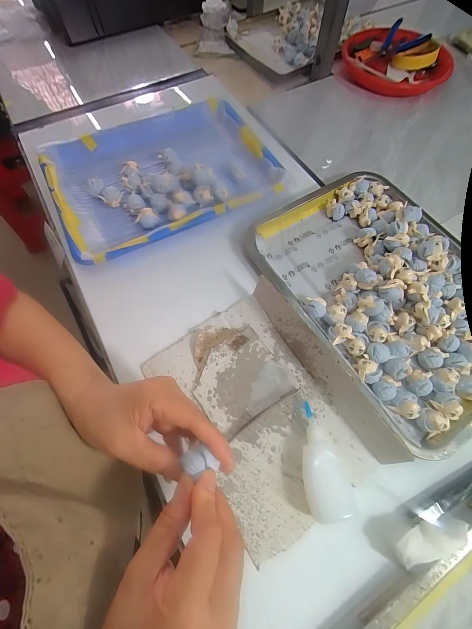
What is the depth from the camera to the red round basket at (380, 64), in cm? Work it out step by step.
Edges: (341, 62), (454, 62)
True size across the line of sight ≈ 24.4 cm
Apparent size = 454 − 341 = 113 px
Focal length ≈ 260 px
Distance = focal length × true size / apparent size = 260 × 24.4 / 113 = 56.1 cm
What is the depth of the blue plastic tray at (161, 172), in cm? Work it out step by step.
Edges: (59, 220), (267, 148)
True size across the line of sight ≈ 34.8 cm
Apparent size = √((267 − 59)² + (220 − 148)²) = 220 px
Distance = focal length × true size / apparent size = 260 × 34.8 / 220 = 41.1 cm
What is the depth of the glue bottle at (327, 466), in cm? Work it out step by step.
Edges: (305, 400), (332, 524)
True size across the line of sight ≈ 12.7 cm
Apparent size = √((332 − 305)² + (524 − 400)²) = 127 px
Distance = focal length × true size / apparent size = 260 × 12.7 / 127 = 26.0 cm
